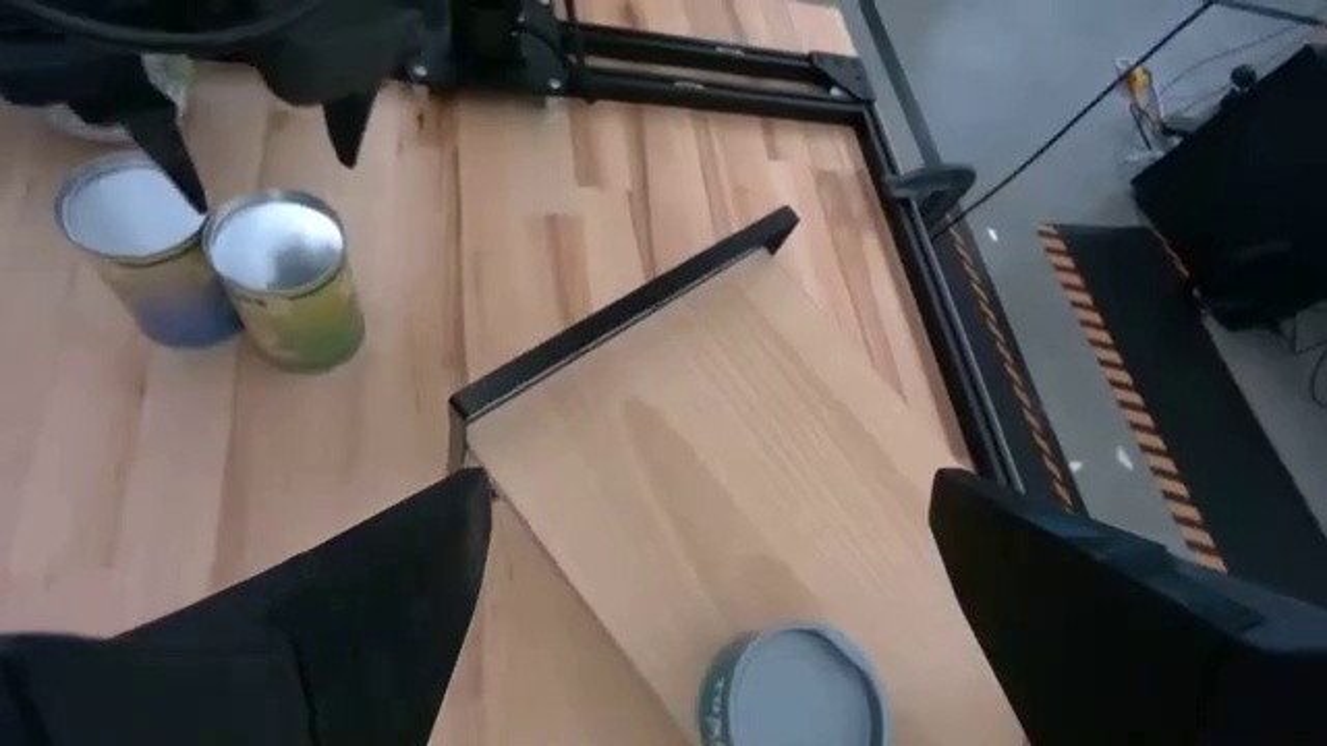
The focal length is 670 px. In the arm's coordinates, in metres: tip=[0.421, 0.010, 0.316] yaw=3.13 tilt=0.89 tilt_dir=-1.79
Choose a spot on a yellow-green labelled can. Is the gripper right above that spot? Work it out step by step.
Yellow-green labelled can: at (274, 237)
Spot straight below the gripper: (535, 674)
Offset right in the picture ≈ -0.165 m
Offset up in the picture ≈ 0.199 m
Picture right, in the arm's axes = (cos(yaw), sin(yaw)) = (cos(3.13), sin(3.13)) = (-1.000, 0.012)
Picture up, in the arm's axes = (-sin(yaw), cos(yaw)) = (-0.012, -1.000)
Move = offset right · picture right + offset up · picture up = -0.165 · (-1.000, 0.012) + 0.199 · (-0.012, -1.000) = (0.163, -0.201) m
Target = tip + move = (0.421, 0.010) + (0.163, -0.201) = (0.584, -0.191) m
Length of the move = √(0.163² + (-0.201)²) = 0.259 m
Lined up (within 0.02 m)? 0.259 ≥ 0.02, so no
